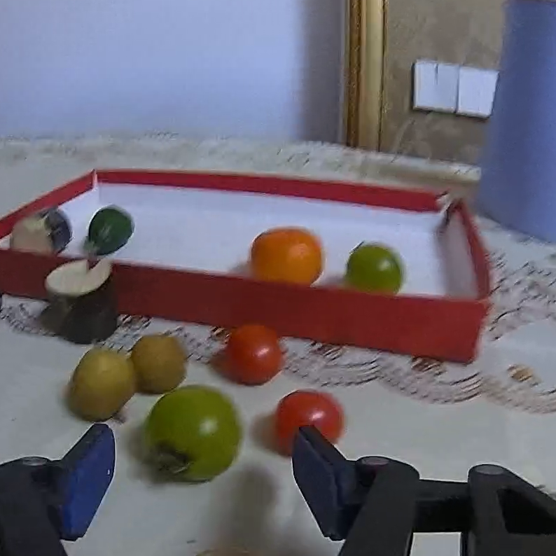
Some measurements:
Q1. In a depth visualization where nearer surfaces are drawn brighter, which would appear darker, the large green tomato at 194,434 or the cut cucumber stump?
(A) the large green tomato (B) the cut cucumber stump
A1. (B)

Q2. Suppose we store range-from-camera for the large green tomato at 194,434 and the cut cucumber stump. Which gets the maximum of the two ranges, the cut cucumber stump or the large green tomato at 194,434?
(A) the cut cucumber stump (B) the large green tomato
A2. (A)

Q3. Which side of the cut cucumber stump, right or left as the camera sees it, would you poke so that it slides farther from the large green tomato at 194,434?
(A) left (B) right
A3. (B)

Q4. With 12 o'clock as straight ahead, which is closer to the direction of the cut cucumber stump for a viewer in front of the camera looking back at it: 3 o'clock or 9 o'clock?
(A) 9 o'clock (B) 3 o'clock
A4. (B)

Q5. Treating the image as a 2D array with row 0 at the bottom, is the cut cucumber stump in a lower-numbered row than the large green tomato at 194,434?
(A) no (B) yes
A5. (A)

